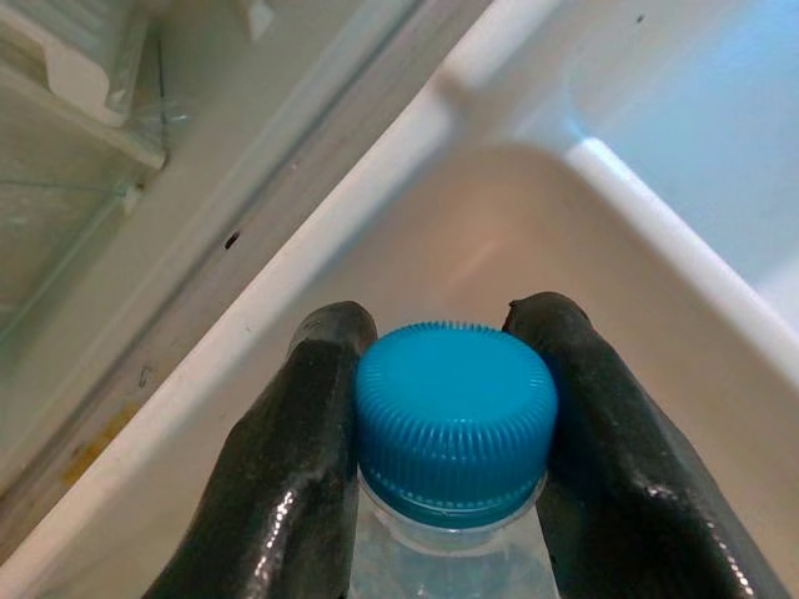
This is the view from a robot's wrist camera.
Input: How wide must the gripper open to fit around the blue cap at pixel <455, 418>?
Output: 26mm
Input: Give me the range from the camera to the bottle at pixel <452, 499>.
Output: 66mm
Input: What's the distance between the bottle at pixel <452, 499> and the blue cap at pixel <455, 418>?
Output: 11mm
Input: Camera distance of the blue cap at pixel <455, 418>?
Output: 65mm
